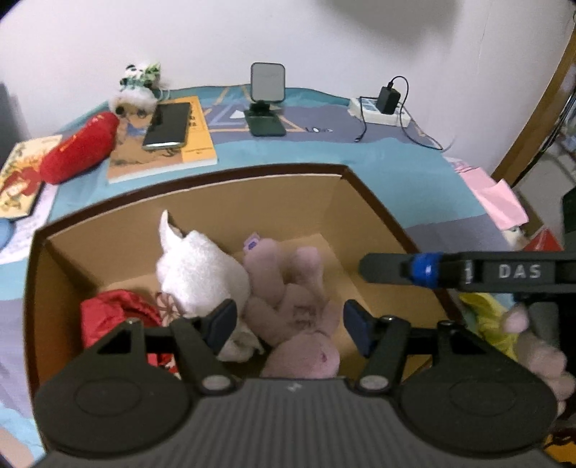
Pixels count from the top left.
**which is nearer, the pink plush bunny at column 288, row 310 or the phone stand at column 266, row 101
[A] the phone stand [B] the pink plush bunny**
[B]

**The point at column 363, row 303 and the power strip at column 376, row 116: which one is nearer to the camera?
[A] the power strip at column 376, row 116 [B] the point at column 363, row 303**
[B]

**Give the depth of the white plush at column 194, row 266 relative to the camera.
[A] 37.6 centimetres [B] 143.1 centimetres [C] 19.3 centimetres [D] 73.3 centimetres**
[C]

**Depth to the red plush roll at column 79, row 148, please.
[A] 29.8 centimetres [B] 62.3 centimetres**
[A]

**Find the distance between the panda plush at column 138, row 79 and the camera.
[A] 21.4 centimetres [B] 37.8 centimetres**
[B]

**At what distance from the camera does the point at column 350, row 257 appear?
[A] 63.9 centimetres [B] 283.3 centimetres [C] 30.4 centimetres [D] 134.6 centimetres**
[C]

